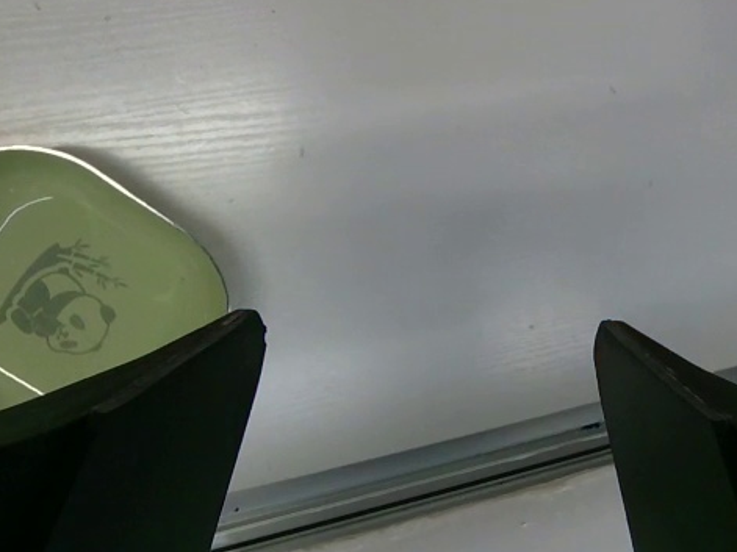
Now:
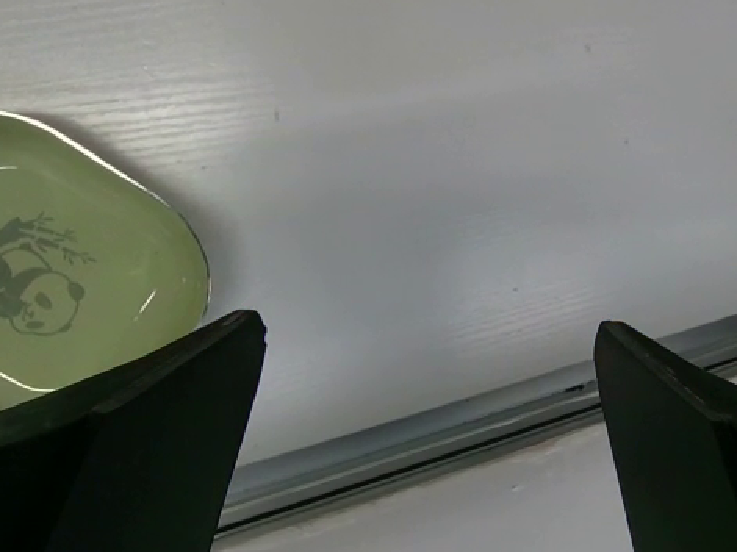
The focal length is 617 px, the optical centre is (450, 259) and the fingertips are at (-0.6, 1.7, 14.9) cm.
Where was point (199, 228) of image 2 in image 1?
[221, 258]
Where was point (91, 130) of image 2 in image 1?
[128, 163]
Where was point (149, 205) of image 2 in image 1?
[174, 236]
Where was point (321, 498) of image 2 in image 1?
[331, 521]
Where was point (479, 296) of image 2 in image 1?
[497, 329]
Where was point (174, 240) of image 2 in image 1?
[198, 268]
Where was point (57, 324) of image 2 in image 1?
[88, 344]
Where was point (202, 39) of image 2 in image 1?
[235, 79]
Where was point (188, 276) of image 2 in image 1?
[210, 303]
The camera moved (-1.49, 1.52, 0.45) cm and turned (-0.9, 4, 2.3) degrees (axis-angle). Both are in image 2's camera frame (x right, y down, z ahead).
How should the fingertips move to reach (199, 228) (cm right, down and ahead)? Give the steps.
Match in image 1: (221, 258)
Lens distortion: small
Corrected for the turn = (221, 258) rotated by (0.9, -4, -2.3) degrees = (171, 258)
Parallax in y = 258 − 228 = 30 px
Pixels from centre = 258 − 259 = -1 px
Depth = (focal length × move down − pixels from centre × move ahead) ÷ parallax = (617 × 1.52 − (-1) × 0.45) ÷ 30 = (937.84 − (-0.45)) ÷ 30 = 938.29 ÷ 30 = 31.3 cm
Right of the camera = (x − centre x) × depth ÷ focal length = (199 − 450) × 31.3 ÷ 617 = -12.7 cm
Down from the camera = (y − centre y) × depth ÷ focal length = (228 − 259) × 31.3 ÷ 617 = -1.6 cm
From the fingertips = (right, down, depth) − fingertips = (-12.7, -1.6, 31.3) − (-0.6, 1.7, 14.9) = (-12.1, -3.3, 16.4) cm
If I closed now, would that point be between the fingertips? no
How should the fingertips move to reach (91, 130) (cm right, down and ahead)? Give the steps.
Match in image 1: (128, 163)
Lens distortion: small
Corrected for the turn = (128, 163) rotated by (0.9, -4, -2.3) degrees = (66, 163)
Parallax in y = 163 − 130 = 33 px
Pixels from centre = 163 − 259 = -96 px
Depth = (focal length × move down − pixels from centre × move ahead) ÷ parallax = (617 × 1.52 − (-96) × 0.45) ÷ 33 = (937.84 − (-43.2)) ÷ 33 = 981.04 ÷ 33 = 29.7 cm
Right of the camera ≈ -17.5 cm
Down from the camera ≈ -6.3 cm
From the fingertips = (right, down, depth) − fingertips = (-17.5, -6.3, 29.7) − (-0.6, 1.7, 14.9) = (-16.9, -8.0, 14.8) cm
If I closed now, would that point be between the fingertips? no
